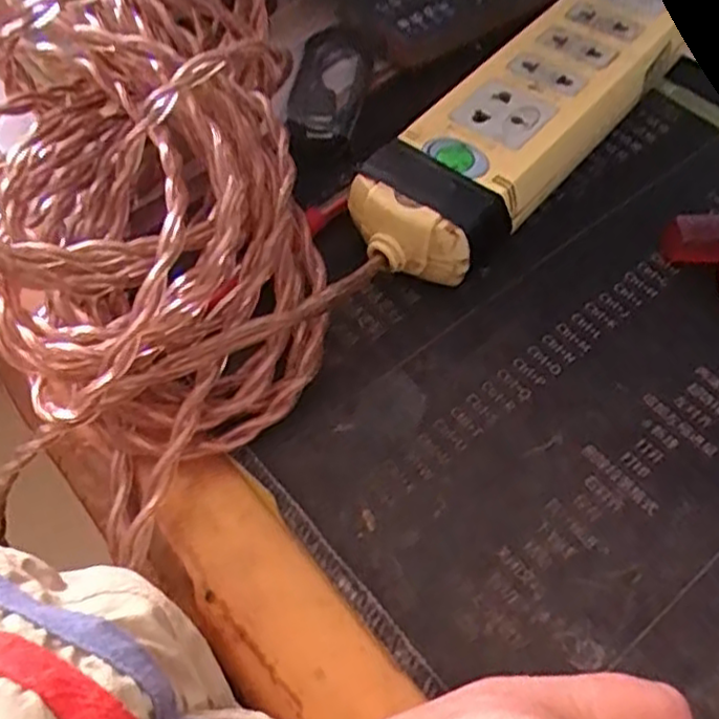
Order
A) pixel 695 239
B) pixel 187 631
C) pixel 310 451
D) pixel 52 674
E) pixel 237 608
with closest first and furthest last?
pixel 52 674
pixel 187 631
pixel 237 608
pixel 310 451
pixel 695 239

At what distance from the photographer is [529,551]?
9.14 inches

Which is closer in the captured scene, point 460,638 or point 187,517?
point 460,638

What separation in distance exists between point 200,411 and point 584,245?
0.548 ft

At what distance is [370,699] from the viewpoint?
21.6 cm

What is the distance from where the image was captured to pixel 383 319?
0.934 feet

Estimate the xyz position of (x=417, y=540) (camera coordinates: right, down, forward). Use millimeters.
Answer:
(19, 58, 237)

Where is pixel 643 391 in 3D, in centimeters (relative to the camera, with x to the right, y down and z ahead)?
(10.1, 1.1, 26.3)

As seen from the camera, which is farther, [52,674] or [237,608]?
[237,608]

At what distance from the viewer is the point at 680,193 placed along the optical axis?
1.044 feet

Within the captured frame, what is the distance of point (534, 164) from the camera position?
0.283 metres

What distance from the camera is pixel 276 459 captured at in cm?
25.2

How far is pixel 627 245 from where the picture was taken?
0.302 metres

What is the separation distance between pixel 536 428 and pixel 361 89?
18.8 centimetres

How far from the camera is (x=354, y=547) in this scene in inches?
9.25

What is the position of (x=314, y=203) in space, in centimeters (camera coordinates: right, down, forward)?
(-1.8, -6.4, 30.6)

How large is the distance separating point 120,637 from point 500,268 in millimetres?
193

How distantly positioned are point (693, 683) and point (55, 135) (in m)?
0.302

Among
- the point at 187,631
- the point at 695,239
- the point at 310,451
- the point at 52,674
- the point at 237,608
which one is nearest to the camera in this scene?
the point at 52,674

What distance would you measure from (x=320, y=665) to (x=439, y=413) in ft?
0.300

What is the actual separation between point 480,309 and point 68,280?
149 mm

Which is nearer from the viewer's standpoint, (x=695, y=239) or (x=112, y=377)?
(x=112, y=377)

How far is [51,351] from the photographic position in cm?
24.4
